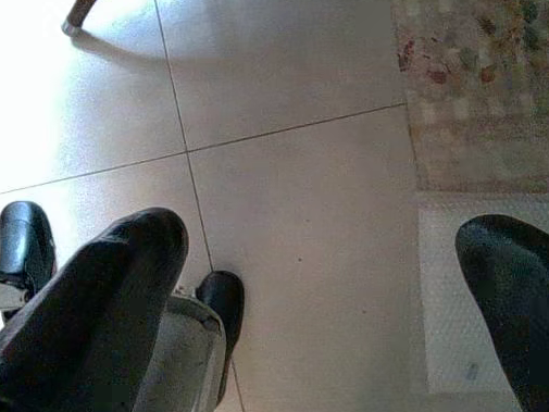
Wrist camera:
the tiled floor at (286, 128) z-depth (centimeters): 64
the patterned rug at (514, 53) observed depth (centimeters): 65
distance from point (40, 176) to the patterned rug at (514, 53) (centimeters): 73
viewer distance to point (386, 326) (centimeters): 65
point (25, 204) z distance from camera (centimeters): 63
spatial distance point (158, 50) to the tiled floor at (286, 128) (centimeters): 22
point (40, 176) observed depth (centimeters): 64
